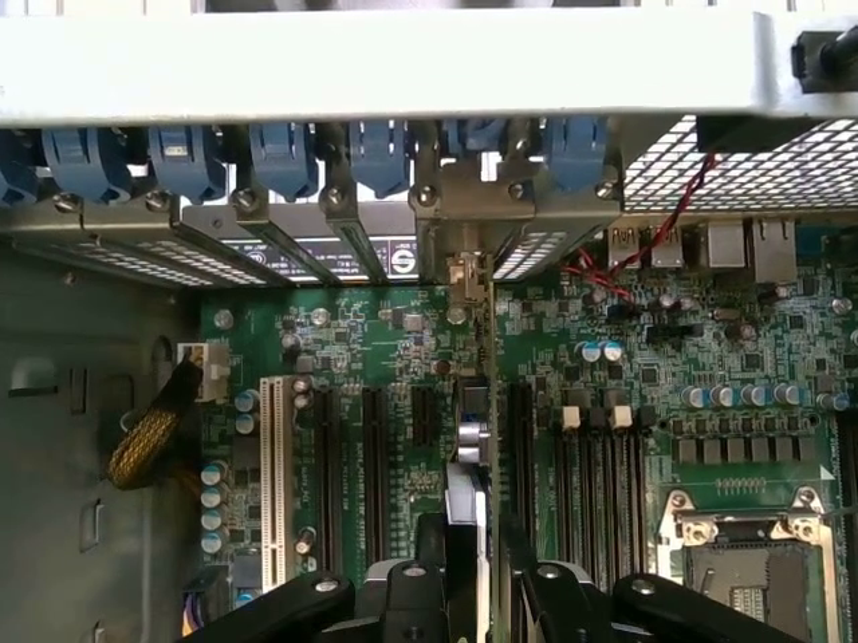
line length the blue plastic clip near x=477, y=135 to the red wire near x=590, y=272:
0.11 meters
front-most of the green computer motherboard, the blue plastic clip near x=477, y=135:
the blue plastic clip
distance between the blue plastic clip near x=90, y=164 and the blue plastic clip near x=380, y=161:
0.06 meters
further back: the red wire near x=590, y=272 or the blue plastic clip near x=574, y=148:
the red wire
